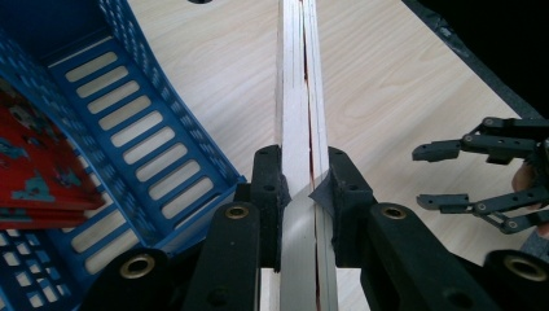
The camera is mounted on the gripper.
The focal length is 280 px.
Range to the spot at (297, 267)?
Looks like 0.079 metres.
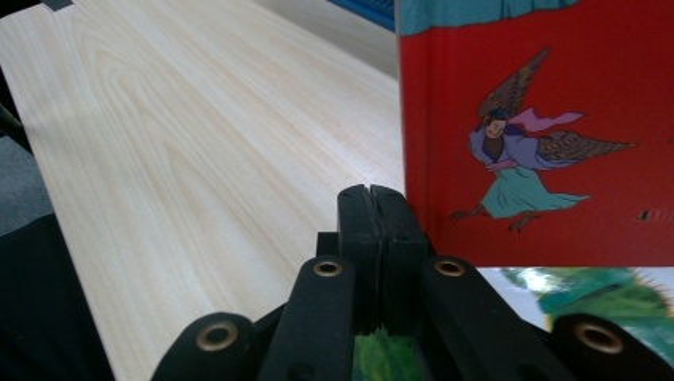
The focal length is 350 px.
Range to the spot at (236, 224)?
Looks like 0.171 metres.
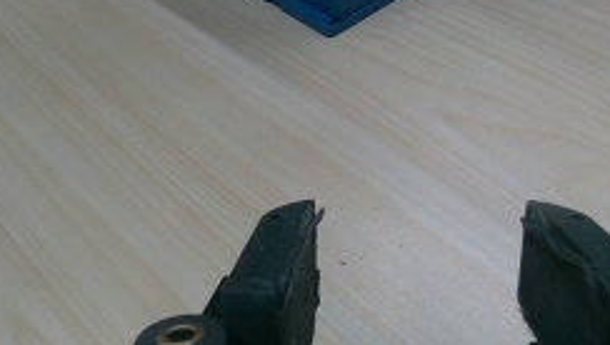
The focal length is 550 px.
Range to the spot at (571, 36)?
Looks like 0.269 metres.
